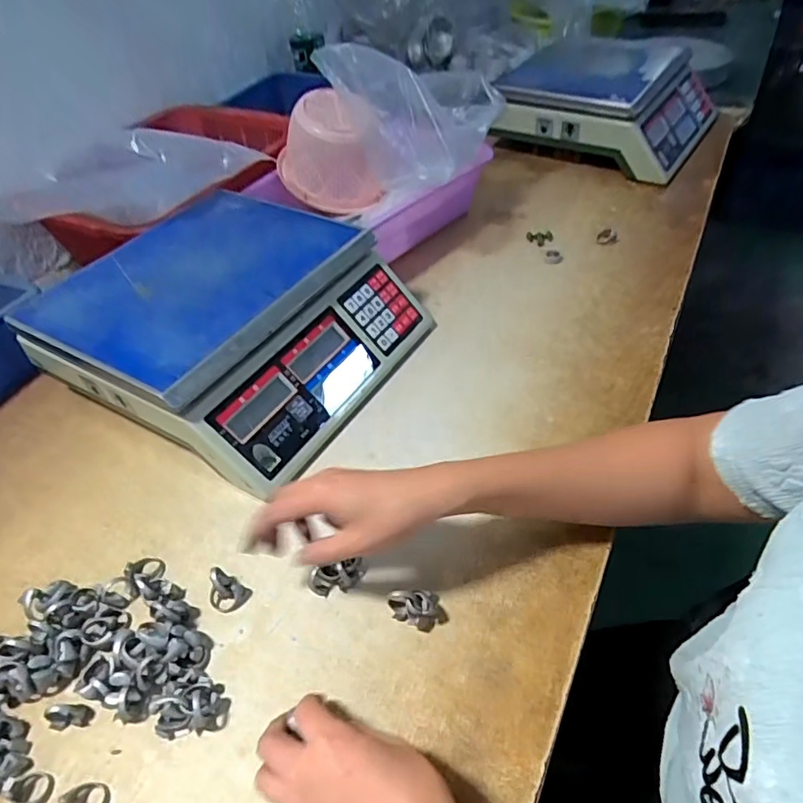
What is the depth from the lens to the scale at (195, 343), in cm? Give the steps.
Edges: (325, 216), (137, 423)
Physical size across the line of sight ≈ 29.1 cm
Size in pixels = √((325 - 137)² + (423 - 216)²) = 280 px
Focal length ≈ 540 px
Depth = focal length · physical size / size in pixels = 540 · 29.1 / 280 = 56.1 cm
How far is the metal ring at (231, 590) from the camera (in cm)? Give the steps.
Edges: (221, 568), (221, 612)
Physical size across the line of sight ≈ 3.4 cm
Size in pixels = 612 - 568 = 44 px
Depth = focal length · physical size / size in pixels = 540 · 3.4 / 44 = 41.7 cm
